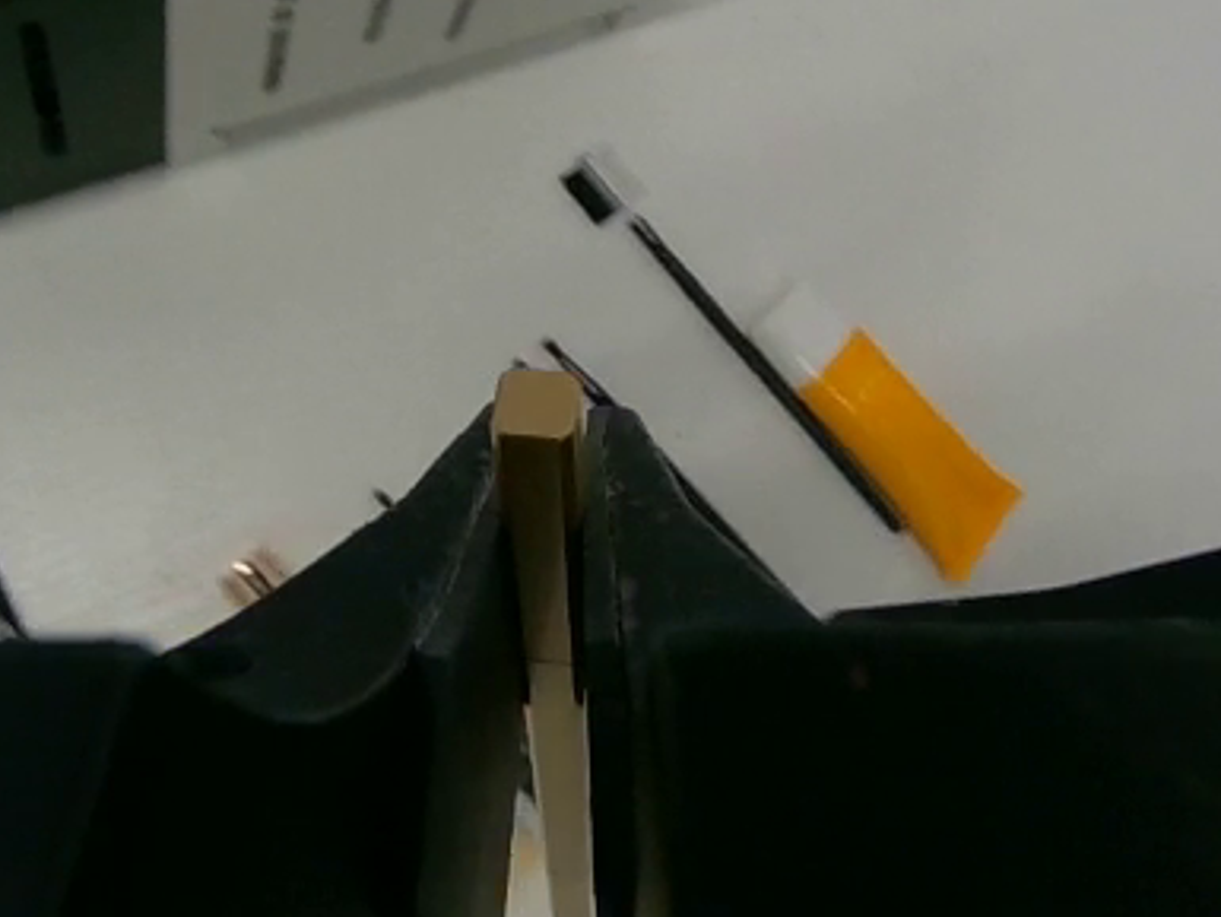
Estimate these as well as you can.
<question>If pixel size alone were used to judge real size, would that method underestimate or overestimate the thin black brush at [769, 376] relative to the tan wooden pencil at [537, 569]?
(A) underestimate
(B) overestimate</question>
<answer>(A) underestimate</answer>
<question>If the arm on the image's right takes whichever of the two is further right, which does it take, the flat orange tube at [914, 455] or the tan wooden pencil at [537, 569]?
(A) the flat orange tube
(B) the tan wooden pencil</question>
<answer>(A) the flat orange tube</answer>
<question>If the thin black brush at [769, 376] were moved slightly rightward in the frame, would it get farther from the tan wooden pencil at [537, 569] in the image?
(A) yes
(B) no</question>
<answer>(A) yes</answer>
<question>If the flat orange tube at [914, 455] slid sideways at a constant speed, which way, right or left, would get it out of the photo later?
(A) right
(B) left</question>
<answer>(B) left</answer>
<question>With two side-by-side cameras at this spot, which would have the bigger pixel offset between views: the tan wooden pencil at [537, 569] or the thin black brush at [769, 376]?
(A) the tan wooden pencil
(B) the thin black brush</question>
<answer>(A) the tan wooden pencil</answer>
